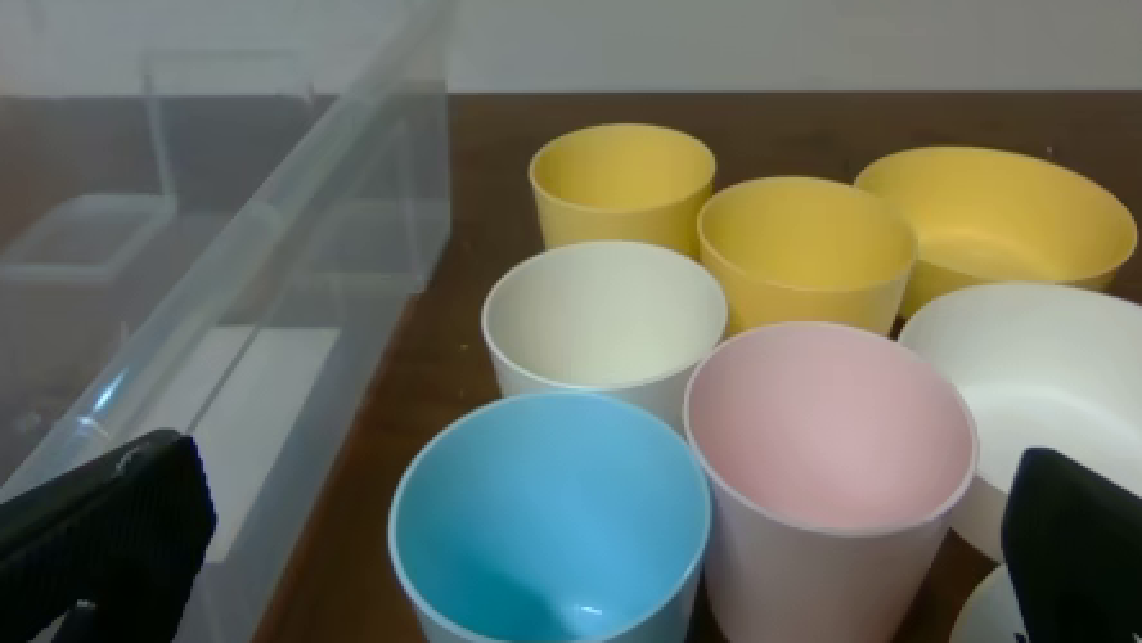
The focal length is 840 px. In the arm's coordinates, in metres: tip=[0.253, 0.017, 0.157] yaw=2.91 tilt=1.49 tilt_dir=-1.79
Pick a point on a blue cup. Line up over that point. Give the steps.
Blue cup: pixel (549, 515)
Where the gripper would land: below the image
Error right in the image ~ -0.025 m
Error up in the image ~ 0.106 m
Image right, in the arm's axes = (cos(yaw), sin(yaw)) = (cos(2.91), sin(2.91)) = (-0.973, 0.230)
Image up, in the arm's axes = (-sin(yaw), cos(yaw)) = (-0.230, -0.973)
Move = error right * image right + error up * image up = -0.025 * (-0.973, 0.230) + 0.106 * (-0.230, -0.973) = (0.000, -0.109) m
New position = tip + move = (0.253, 0.017) + (0.000, -0.109) = (0.253, -0.092) m
Length of the move = sqrt(0.000**2 + (-0.109)**2) = 0.109 m
Already lined up (within 0.02 m)? 0.109 >= 0.02, so no
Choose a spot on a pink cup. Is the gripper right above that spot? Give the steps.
Pink cup: pixel (832, 441)
Where the gripper would land: below the image
Error right in the image ~ 0.063 m
Error up in the image ~ 0.128 m
Image right, in the arm's axes = (cos(yaw), sin(yaw)) = (cos(2.91), sin(2.91)) = (-0.973, 0.230)
Image up, in the arm's axes = (-sin(yaw), cos(yaw)) = (-0.230, -0.973)
Move = error right * image right + error up * image up = 0.063 * (-0.973, 0.230) + 0.128 * (-0.230, -0.973) = (-0.091, -0.110) m
New position = tip + move = (0.253, 0.017) + (-0.091, -0.110) = (0.162, -0.093) m
Length of the move = sqrt((-0.091)**2 + (-0.110)**2) = 0.143 m
Lined up (within 0.02 m)? 0.143 >= 0.02, so no
